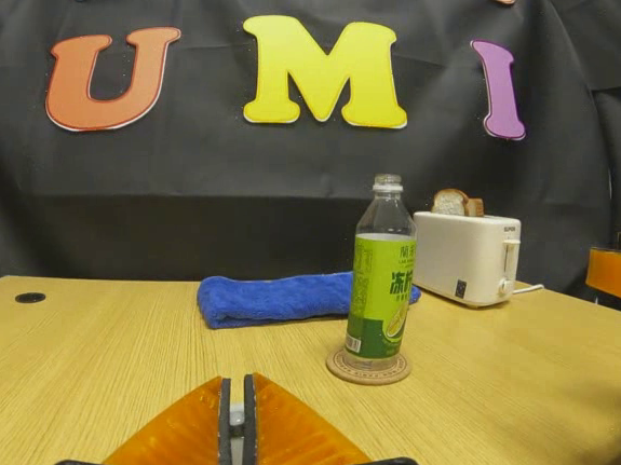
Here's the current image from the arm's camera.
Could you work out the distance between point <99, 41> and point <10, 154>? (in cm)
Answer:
Looks like 36.1 centimetres.
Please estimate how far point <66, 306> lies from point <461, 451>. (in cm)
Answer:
51.6 centimetres or so.
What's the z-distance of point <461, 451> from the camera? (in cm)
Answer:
17.8 centimetres.
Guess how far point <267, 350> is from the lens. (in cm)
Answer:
Roughly 35.3 centimetres from the viewpoint.
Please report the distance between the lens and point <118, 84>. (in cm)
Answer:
57.8 centimetres or so.
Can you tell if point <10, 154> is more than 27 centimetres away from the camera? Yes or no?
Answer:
yes
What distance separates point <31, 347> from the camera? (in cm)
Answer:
Roughly 25.8 centimetres.
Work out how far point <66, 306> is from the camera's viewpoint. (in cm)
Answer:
Its depth is about 39.7 centimetres.
